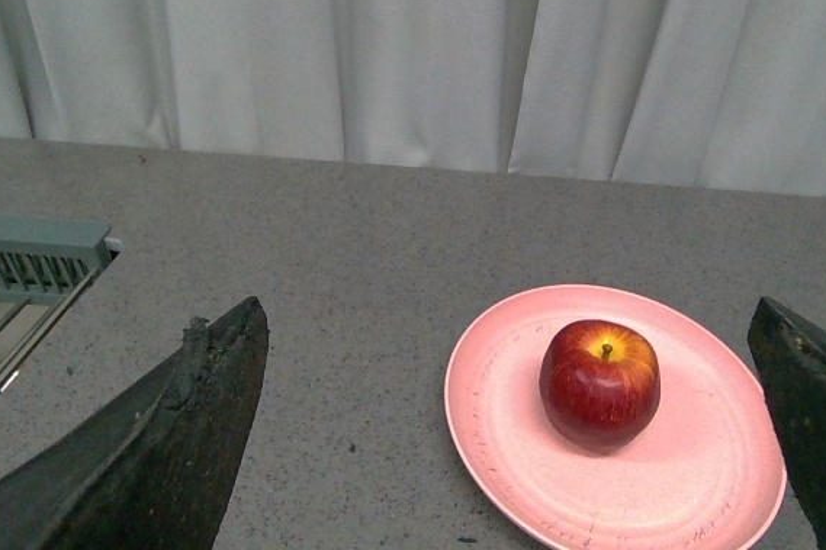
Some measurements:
- In the wrist camera's image, what's the vertical gap between the apple and the gripper's pointing direction, in cm? Digits only. Count down as positive.
= 20.0
- How far forward until the jaws are level with the plate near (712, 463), in cm? Digits only.
= 16.7
- How far should you strafe to line up with the plate, in cm? Digits only. Count right as positive.
= 16.4
- how far sideways is the apple from the tool tip
I need it in cm. Digits only. Count right as positive.
= 8.2
- What's the remaining forward stroke to the apple, in cm? Digits only.
= 17.4
